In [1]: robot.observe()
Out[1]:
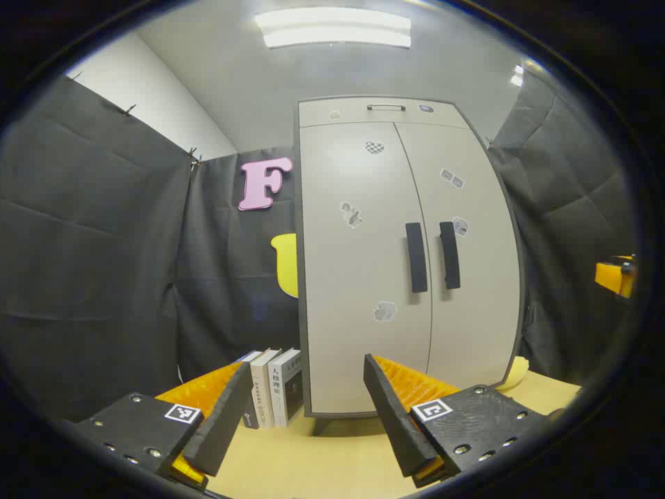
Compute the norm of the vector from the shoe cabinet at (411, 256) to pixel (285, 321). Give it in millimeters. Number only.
792

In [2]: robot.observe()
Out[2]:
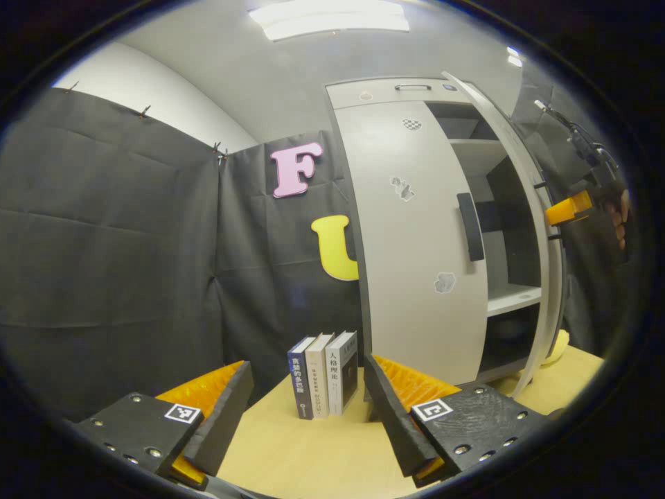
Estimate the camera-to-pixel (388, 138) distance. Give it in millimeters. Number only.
473

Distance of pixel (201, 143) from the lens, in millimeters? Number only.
1066

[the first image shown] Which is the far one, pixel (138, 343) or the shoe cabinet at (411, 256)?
pixel (138, 343)

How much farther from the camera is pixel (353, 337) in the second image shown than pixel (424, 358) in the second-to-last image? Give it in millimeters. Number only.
264

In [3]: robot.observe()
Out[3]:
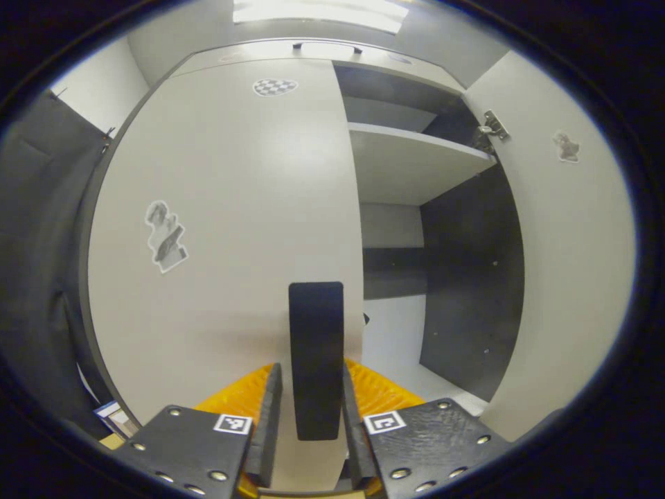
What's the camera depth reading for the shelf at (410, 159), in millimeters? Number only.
191

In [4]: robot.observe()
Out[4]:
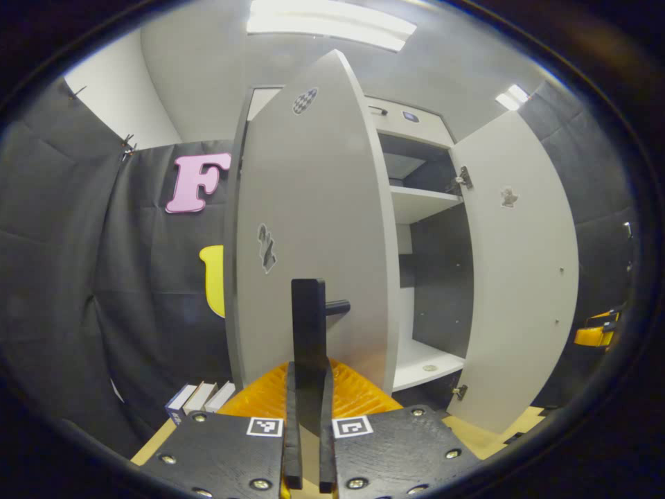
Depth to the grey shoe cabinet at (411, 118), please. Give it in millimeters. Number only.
329

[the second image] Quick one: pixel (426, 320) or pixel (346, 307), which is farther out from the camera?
pixel (346, 307)

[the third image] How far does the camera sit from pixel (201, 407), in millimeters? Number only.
60

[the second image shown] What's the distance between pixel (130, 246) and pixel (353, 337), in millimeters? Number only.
927

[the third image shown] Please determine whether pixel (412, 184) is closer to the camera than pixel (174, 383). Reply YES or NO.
NO.

